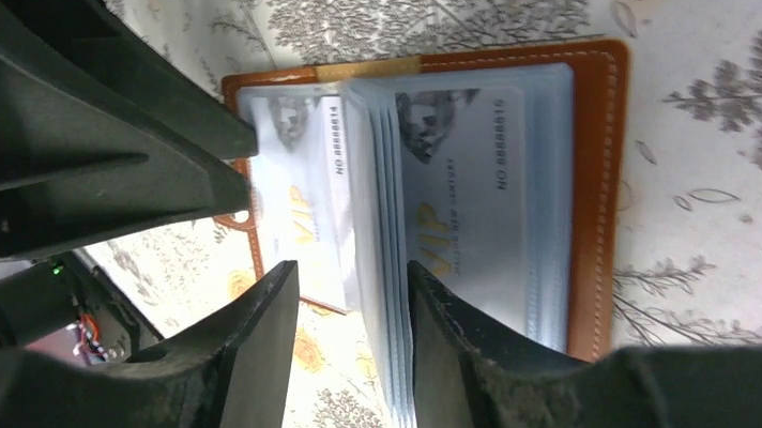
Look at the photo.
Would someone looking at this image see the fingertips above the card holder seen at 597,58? no
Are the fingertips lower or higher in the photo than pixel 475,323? higher
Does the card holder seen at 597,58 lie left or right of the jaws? right
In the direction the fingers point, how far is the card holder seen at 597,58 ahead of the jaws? 2.1 cm
